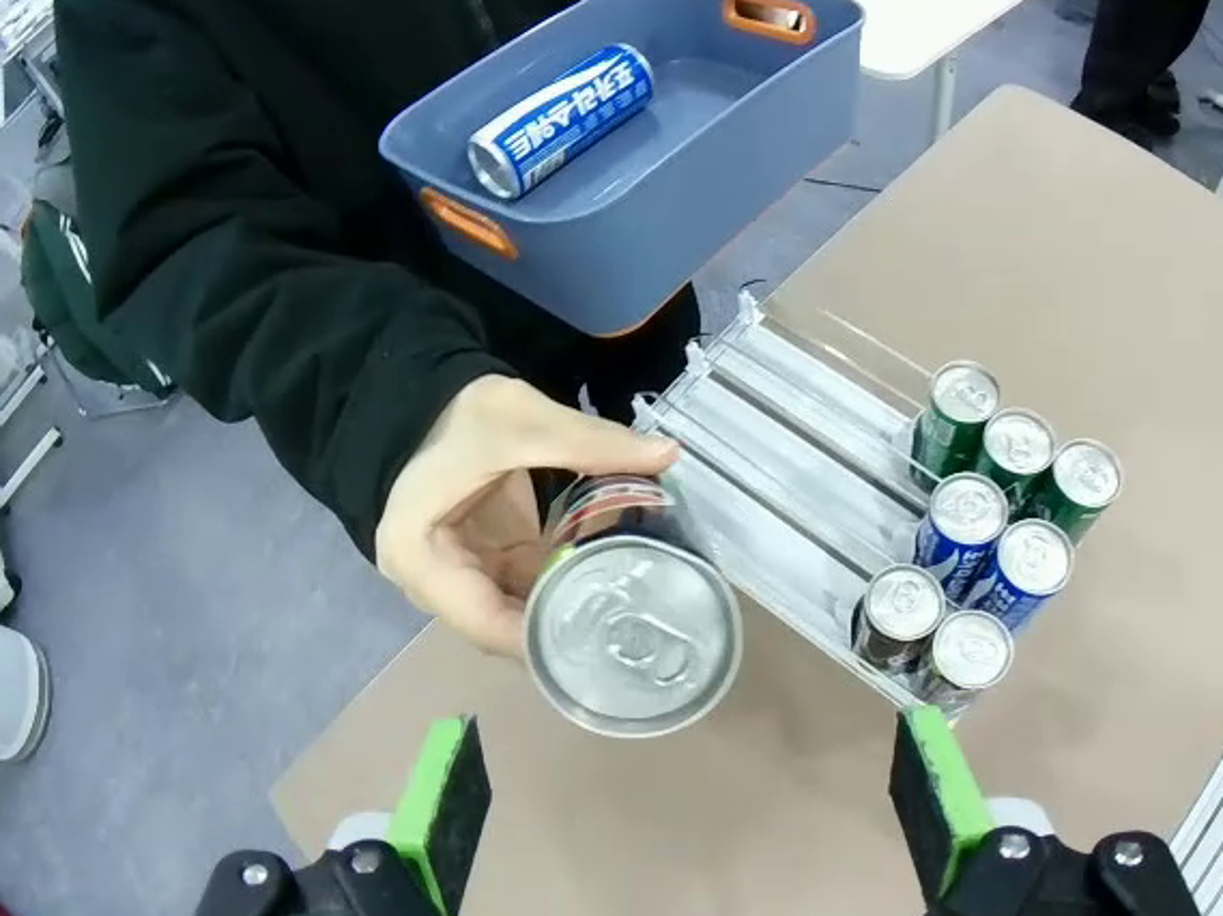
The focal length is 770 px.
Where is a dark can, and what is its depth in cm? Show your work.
Pixel: (899, 609)
Edge pixels: (862, 599), (931, 634)
Size in the image = √((931 - 862)² + (634 - 599)²) = 77 px
Actual size ≈ 5.0 cm
Depth = focal length · actual size / size in the image = 770 · 5.0 / 77 = 50.0 cm
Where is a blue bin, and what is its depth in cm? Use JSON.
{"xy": [789, 93], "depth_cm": 40.0}
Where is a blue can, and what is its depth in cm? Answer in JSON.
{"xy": [968, 512], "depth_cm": 48.4}
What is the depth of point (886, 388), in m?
0.690
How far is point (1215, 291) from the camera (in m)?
0.695
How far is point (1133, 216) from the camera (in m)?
0.750
